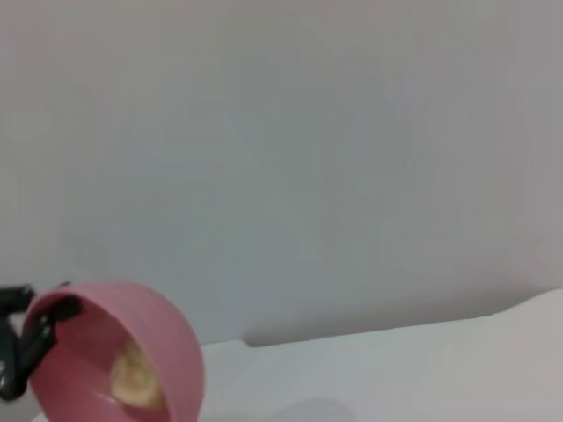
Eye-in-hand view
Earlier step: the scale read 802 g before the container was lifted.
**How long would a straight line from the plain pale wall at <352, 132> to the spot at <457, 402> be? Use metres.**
0.25

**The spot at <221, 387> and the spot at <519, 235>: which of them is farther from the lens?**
spot at <221, 387>

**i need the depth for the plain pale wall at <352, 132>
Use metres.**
0.51

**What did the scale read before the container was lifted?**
The scale read 802 g.

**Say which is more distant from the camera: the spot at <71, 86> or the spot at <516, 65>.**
spot at <71, 86>

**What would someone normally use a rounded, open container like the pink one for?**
It is normally used for holding food or other small items.

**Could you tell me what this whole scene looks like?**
A pink, rounded container is tilted in the lower left, with a pale yellowish item inside it and a dark gripper-like part at its left edge. Behind it are a white surface and a large, plain grey-white backdrop. The rest of the view is mostly empty.

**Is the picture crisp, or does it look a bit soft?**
A bit soft and blurry.

